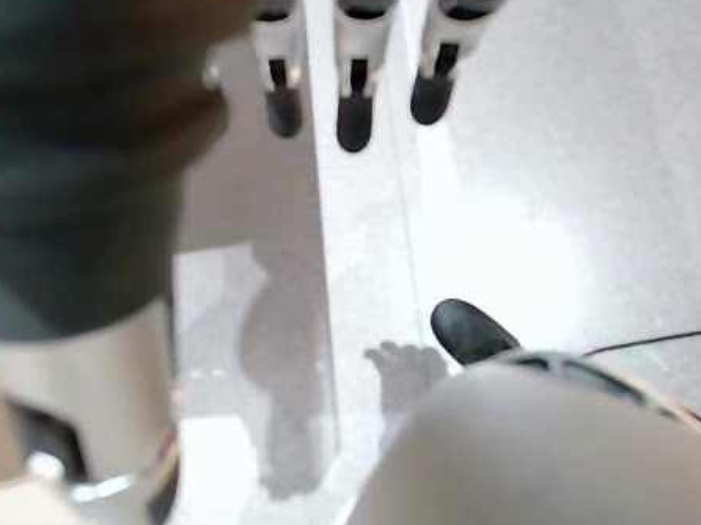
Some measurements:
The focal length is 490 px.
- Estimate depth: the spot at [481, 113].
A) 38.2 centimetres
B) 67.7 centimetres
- B
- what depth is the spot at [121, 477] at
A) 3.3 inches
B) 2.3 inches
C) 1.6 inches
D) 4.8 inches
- A
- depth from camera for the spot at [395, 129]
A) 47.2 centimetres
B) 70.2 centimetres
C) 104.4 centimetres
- B
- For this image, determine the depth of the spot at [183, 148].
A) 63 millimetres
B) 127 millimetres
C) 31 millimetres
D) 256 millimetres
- A
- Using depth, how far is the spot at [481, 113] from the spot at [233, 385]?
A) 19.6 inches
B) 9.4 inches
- A
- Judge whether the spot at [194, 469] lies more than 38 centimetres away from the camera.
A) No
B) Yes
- B
